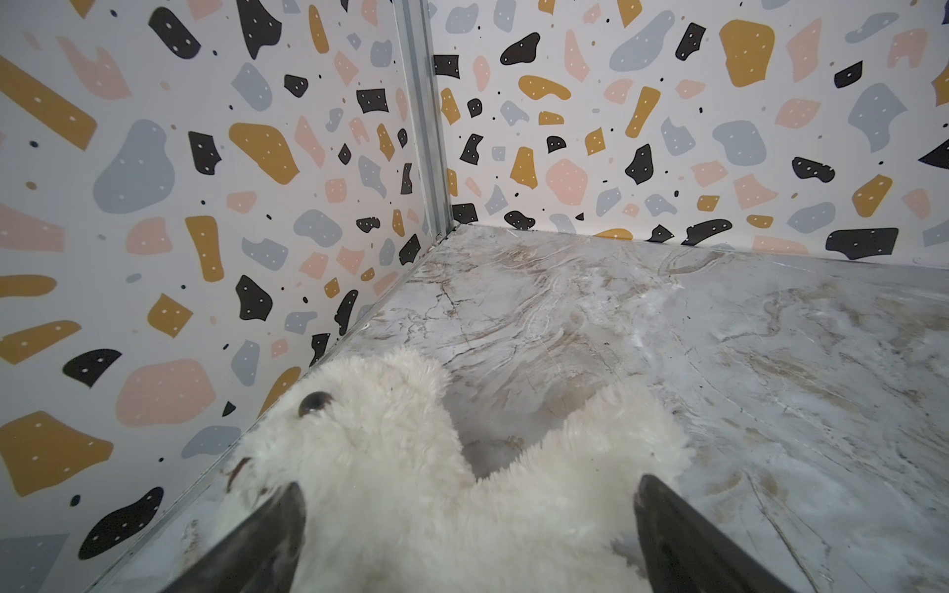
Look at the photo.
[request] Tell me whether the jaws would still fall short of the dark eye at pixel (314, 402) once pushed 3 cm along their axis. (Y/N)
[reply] Y
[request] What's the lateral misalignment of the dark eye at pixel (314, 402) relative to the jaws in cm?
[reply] Left 7.1 cm
